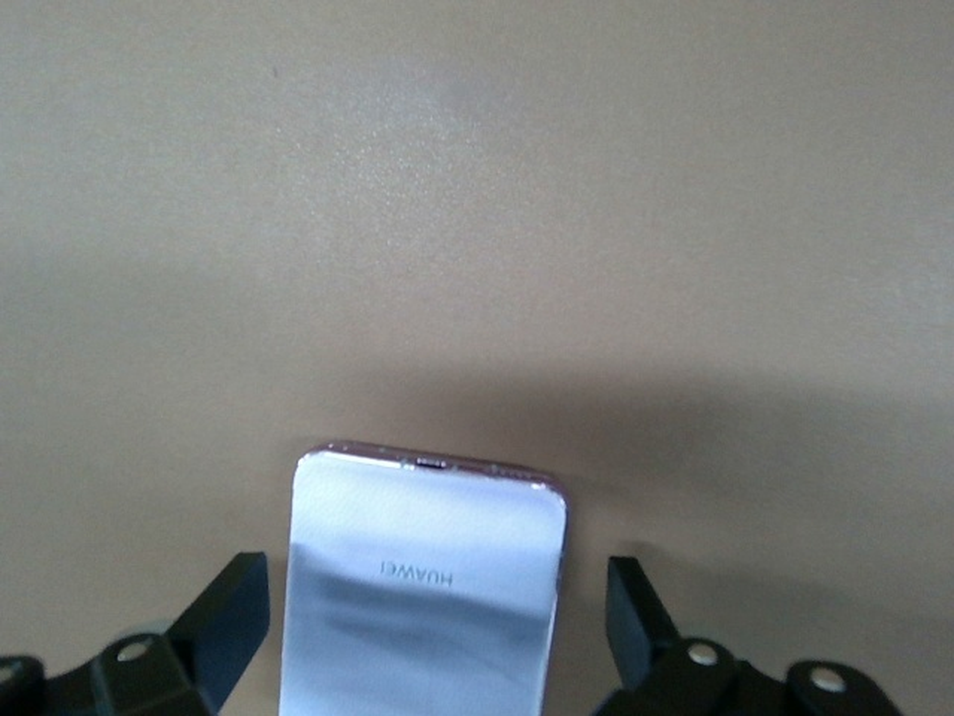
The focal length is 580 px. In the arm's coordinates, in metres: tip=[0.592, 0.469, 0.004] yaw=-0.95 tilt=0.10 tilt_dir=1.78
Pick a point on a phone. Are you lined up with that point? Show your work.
Phone: at (425, 589)
Where the gripper would land: (442, 570)
Offset right in the image ≈ -0.003 m
Offset up in the image ≈ -0.001 m
Image right, in the arm's axes = (cos(yaw), sin(yaw)) = (cos(-0.95), sin(-0.95)) = (0.582, -0.813)
Image up, in the arm's axes = (-sin(yaw), cos(yaw)) = (0.813, 0.582)
Move = offset right · image right + offset up · image up = -0.003 · (0.582, -0.813) + (-0.001) · (0.813, 0.582) = (-0.003, 0.002) m
Goal = tip + move = (0.592, 0.469) + (-0.003, 0.002) = (0.589, 0.471) m
Length of the move = √((-0.003)² + 0.002²) = 0.004 m
Lined up (within 0.02 m)? 0.004 < 0.02, so yes
